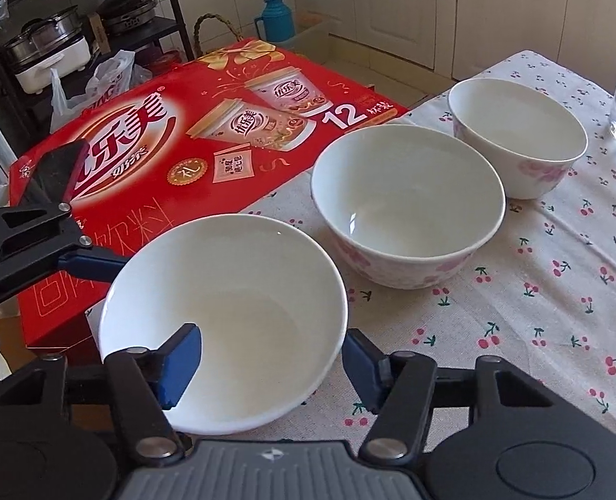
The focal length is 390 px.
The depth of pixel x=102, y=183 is 14.3 in.
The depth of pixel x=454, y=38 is 44.6 in.
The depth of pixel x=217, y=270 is 7.4 in.
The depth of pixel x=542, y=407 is 2.7 in.
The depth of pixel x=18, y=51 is 29.7 in.
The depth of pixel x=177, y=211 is 12.6 in.
